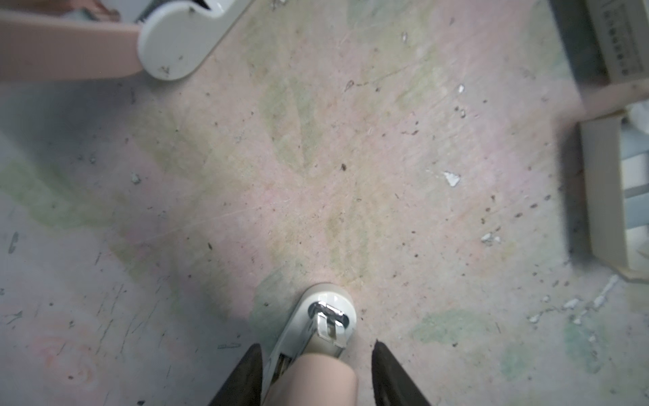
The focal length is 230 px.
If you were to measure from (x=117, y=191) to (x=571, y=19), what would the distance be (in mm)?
186

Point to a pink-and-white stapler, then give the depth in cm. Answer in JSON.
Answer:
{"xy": [328, 309], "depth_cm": 10.4}

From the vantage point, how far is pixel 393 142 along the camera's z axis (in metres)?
0.092

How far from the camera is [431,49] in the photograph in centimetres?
8.3

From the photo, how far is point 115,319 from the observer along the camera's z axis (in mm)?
119

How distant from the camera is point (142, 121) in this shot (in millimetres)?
94

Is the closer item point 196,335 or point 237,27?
point 237,27

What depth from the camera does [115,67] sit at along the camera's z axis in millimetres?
66

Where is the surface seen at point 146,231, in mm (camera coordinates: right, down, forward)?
(-79, 4, 106)

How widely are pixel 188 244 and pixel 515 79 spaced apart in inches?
5.83

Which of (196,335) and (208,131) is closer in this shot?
(208,131)

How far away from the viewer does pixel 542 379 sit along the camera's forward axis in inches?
4.56

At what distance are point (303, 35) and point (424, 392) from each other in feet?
0.546

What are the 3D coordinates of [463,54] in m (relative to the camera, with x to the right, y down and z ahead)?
(0.054, -0.057, 0.083)

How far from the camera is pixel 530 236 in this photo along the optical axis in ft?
0.323

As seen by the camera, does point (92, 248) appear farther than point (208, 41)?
Yes

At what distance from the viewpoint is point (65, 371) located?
129mm

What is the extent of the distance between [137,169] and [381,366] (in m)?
0.123
